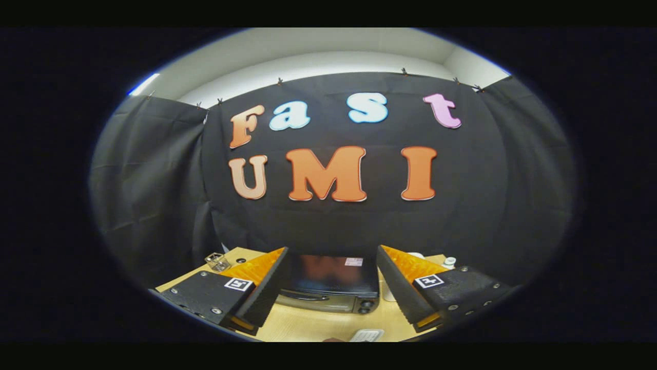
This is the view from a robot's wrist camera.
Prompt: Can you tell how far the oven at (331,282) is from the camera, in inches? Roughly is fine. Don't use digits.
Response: sixteen inches

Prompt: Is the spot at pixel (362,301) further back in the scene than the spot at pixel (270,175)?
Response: no

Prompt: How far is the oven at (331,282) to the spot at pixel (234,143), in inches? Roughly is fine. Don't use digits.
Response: thirty-nine inches

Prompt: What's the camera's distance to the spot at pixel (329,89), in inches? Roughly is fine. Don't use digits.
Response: twenty-eight inches

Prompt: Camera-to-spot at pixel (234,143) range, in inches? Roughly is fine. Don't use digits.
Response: thirty-four inches

